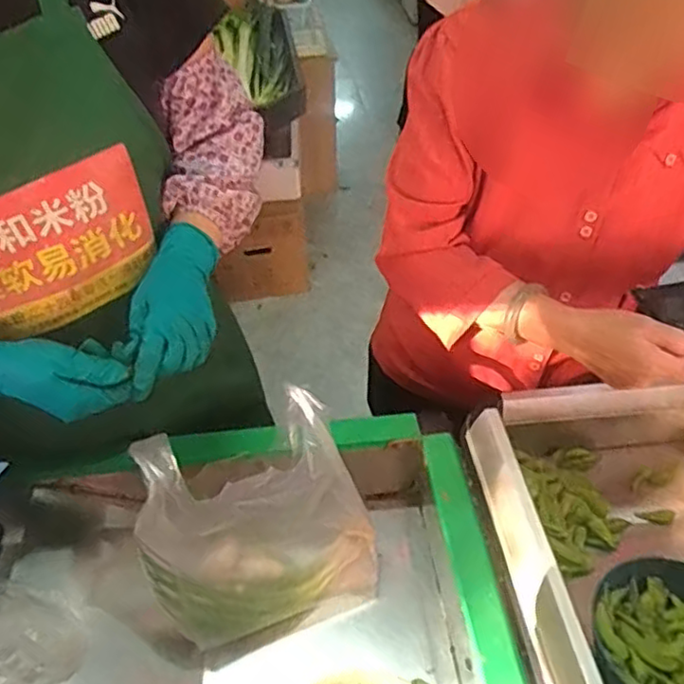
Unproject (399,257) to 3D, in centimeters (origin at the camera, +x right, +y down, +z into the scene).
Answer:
(6.4, -9.5, 72.5)

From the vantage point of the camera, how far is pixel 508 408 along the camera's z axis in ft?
2.481

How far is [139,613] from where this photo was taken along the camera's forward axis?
0.815 meters

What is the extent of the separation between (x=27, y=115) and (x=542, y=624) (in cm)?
68.3

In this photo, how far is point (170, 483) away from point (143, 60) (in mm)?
432

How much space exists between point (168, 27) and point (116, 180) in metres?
0.175

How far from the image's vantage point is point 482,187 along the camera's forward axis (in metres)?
0.723

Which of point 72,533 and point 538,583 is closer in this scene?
point 538,583

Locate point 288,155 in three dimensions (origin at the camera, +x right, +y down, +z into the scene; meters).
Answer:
(-0.166, -0.578, 1.978)

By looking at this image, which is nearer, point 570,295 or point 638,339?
point 638,339

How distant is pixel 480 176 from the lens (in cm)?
71.5

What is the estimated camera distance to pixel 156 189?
2.251 feet

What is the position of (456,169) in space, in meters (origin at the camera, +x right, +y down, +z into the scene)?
(0.123, -0.187, 0.697)

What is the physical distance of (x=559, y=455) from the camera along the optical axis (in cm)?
79.3

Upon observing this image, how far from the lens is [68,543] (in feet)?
2.740

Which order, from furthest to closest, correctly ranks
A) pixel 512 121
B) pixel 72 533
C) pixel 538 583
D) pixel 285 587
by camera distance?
pixel 72 533
pixel 285 587
pixel 512 121
pixel 538 583

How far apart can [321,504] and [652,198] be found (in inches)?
19.78

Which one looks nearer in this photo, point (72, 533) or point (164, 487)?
point (164, 487)

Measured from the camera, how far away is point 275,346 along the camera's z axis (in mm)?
2086

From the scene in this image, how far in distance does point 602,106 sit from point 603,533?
448mm

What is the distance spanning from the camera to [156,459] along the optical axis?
2.188 ft

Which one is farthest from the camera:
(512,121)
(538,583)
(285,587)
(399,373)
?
(399,373)
